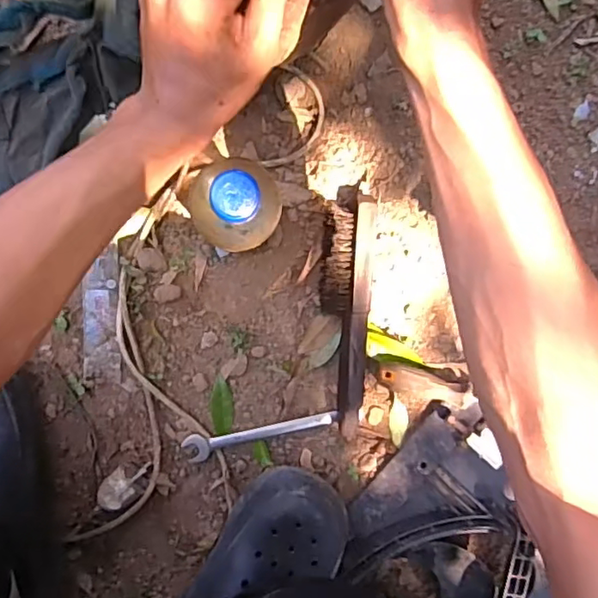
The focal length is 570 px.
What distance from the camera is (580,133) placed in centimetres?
60.9

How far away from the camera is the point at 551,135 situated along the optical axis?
1.998ft

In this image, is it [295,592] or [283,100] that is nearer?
[295,592]

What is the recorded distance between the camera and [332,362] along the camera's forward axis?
0.607m

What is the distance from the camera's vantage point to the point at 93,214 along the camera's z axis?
29.9 centimetres

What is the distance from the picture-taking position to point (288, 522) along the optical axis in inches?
21.04

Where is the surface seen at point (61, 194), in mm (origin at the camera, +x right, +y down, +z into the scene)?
(-121, -53, 292)

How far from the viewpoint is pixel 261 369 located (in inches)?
23.40

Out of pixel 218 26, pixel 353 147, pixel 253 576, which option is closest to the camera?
pixel 218 26

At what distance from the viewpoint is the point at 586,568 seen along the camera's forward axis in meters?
0.246

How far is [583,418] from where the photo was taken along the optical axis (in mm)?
259

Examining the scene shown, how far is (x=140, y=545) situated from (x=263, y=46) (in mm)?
499

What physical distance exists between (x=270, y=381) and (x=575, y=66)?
460 millimetres

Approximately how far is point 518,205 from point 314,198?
1.091 feet

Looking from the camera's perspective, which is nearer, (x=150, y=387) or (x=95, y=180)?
(x=95, y=180)

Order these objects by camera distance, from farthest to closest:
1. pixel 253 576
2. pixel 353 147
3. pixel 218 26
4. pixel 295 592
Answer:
1. pixel 353 147
2. pixel 253 576
3. pixel 295 592
4. pixel 218 26

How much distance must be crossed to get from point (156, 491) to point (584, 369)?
0.462 m

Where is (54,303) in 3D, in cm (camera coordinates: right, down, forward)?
(-12.5, 0.2, 29.4)

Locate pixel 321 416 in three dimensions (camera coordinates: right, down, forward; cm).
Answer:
(2.4, 12.3, 60.5)

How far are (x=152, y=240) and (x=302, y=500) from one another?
0.287 metres

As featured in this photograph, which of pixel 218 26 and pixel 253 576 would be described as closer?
pixel 218 26

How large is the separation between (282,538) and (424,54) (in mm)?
439

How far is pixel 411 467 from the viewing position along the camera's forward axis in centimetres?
61.2
